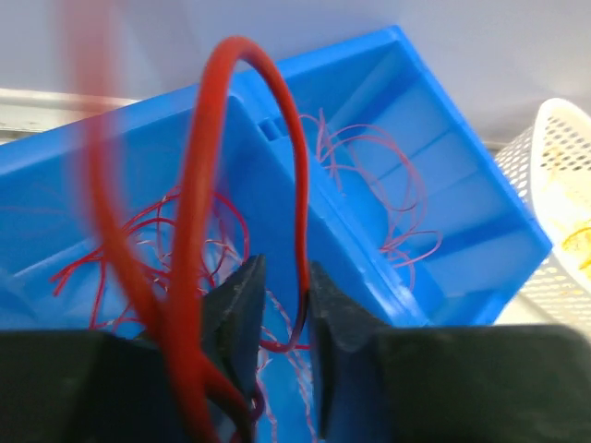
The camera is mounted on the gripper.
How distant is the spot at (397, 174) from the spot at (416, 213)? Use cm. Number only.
3.9
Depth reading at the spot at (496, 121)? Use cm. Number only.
44.8
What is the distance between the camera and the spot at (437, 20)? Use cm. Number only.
27.2
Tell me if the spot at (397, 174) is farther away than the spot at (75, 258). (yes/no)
Yes
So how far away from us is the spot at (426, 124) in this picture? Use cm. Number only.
28.1
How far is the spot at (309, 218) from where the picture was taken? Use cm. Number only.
18.5
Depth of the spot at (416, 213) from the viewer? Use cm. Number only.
32.7
